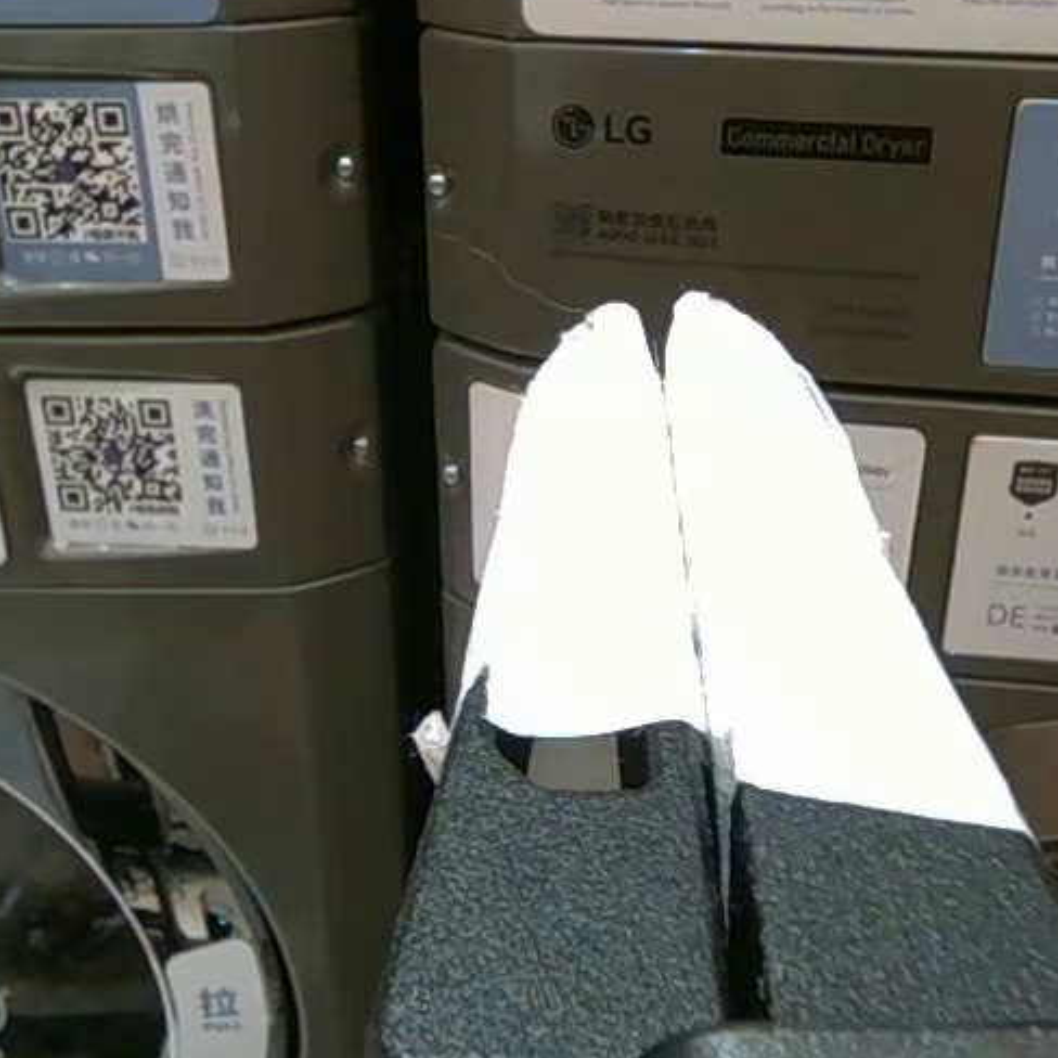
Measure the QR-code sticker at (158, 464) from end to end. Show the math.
Real size ≈ 9.6 cm
Edges: (43, 466), (249, 463)
Size in pixels = √((249 − 43)² + (466 − 463)²) = 206 px
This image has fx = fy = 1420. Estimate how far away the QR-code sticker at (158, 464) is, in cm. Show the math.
Depth = focal length × real size ÷ size in pixels = 1420 × 9.6 ÷ 206 = 66.2 cm
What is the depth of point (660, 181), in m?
0.54
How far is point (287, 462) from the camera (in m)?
0.66
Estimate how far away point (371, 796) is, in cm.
75.7
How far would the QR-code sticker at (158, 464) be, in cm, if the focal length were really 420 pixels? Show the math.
Depth = focal length × real size ÷ size in pixels = 420 × 9.6 ÷ 206 = 19.6 cm
